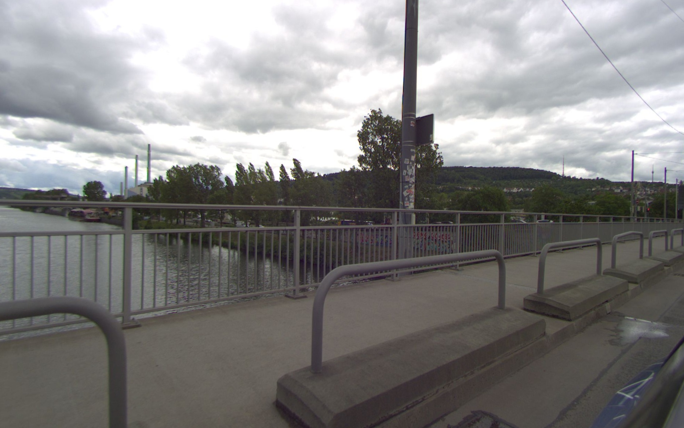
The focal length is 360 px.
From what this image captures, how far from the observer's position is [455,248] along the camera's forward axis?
8.33 metres

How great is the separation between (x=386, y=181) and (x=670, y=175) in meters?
60.2

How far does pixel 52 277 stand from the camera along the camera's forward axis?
12.0 ft

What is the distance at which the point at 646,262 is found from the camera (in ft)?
29.4

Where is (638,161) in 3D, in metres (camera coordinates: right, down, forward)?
(44.73, -7.62, 55.65)

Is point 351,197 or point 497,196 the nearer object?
point 497,196

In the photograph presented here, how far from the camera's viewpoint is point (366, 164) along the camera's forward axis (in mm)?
69150

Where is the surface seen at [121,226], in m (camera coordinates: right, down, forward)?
(-2.40, 0.13, 3.93)

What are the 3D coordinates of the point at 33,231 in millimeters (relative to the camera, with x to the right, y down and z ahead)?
(-2944, 158, 3438)

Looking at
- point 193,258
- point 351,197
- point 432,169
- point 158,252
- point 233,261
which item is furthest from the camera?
point 351,197

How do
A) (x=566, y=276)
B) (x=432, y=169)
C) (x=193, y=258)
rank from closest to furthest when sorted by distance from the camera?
(x=193, y=258) < (x=566, y=276) < (x=432, y=169)

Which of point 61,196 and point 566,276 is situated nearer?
point 61,196

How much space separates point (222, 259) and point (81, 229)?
155cm

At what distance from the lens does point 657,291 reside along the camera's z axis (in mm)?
7275

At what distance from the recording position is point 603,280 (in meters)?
6.38

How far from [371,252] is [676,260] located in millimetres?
9938

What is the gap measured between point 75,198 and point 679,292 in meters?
10.0

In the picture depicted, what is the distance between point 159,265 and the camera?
162 inches

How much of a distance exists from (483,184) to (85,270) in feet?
194

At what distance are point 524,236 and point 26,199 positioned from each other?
36.8 feet

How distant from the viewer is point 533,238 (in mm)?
11171

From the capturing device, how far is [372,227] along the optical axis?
6.57m
